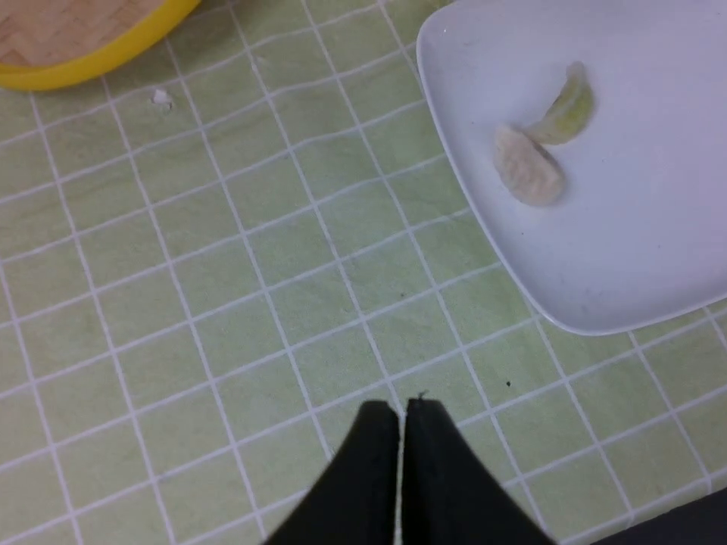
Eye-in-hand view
farthest of pixel (355, 458) and pixel (93, 129)	Pixel (93, 129).
pixel (127, 312) z distance from camera	41.7 cm.
pixel (193, 262) depth estimate	42.4 cm.
depth of pixel (684, 204)	41.3 cm.
